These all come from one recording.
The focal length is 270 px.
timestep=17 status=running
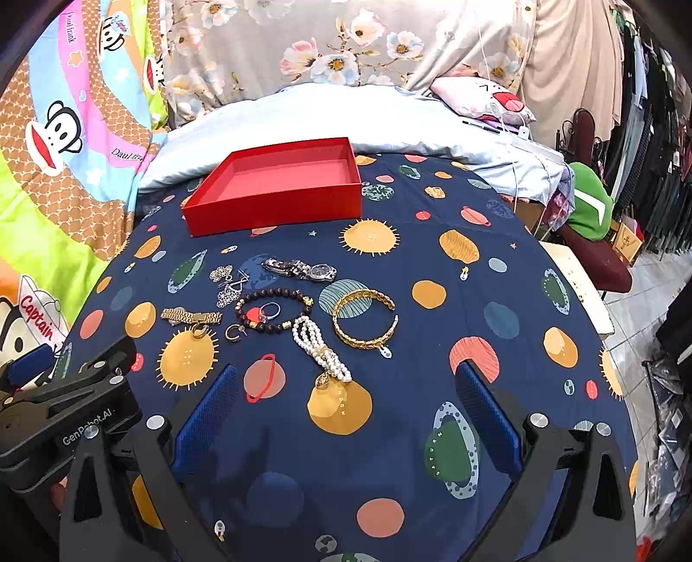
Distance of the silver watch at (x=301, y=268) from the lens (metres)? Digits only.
0.269

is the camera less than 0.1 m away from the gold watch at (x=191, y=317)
no

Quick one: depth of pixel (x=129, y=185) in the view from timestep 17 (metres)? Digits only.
0.430

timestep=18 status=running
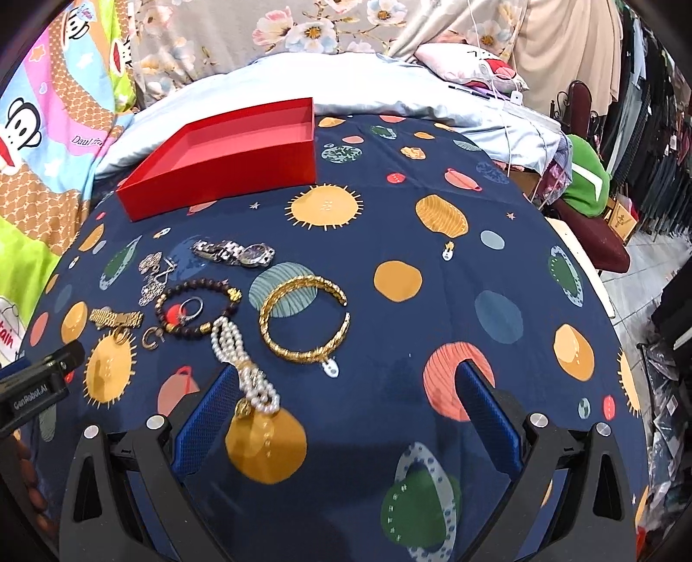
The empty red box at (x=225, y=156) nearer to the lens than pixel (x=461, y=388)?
no

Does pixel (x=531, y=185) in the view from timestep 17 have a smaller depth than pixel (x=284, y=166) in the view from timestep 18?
no

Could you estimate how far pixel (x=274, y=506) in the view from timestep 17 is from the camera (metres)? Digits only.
0.130

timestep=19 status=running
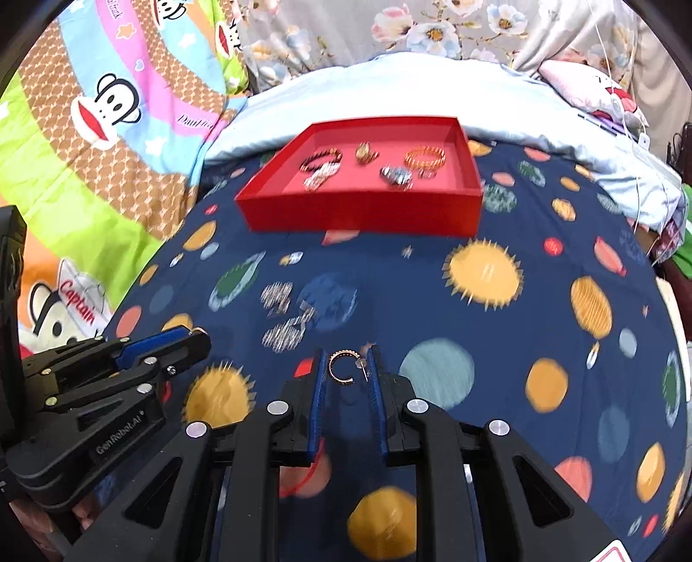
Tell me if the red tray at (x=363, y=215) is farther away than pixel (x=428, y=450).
yes

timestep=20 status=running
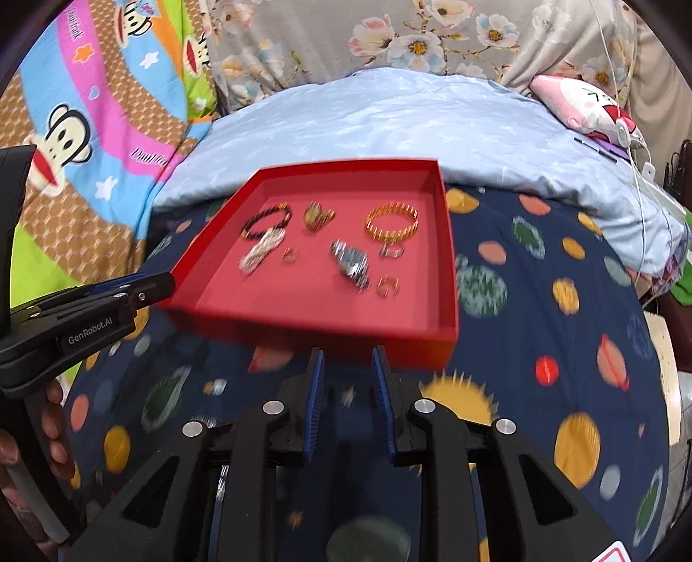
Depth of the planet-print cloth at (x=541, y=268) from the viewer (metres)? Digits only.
0.214

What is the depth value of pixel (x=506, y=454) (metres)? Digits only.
0.051

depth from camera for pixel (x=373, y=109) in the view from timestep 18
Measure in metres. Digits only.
0.405

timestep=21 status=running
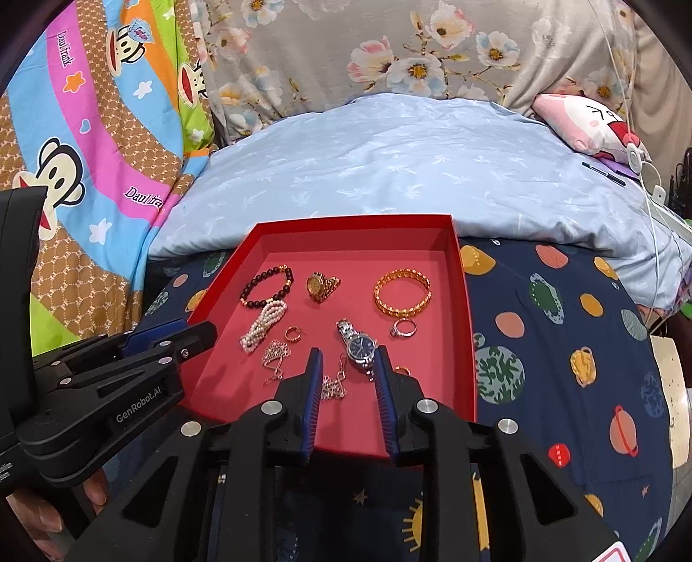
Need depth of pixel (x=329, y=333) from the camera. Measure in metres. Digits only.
0.244

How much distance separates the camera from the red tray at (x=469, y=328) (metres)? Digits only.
0.167

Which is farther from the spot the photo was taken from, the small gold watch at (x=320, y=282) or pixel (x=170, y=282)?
pixel (x=170, y=282)

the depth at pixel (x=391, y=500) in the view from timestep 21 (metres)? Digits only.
0.134

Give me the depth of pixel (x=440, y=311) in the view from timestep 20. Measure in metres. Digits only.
0.200

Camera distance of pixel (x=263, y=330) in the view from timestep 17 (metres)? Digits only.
0.227

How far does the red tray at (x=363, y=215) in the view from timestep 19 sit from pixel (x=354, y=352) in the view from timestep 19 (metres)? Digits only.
0.123

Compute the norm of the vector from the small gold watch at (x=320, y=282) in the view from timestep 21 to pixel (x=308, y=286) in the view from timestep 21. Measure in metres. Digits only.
0.016

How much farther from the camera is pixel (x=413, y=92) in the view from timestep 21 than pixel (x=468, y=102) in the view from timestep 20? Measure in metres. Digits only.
0.197

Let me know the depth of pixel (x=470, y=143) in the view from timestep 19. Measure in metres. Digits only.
0.341

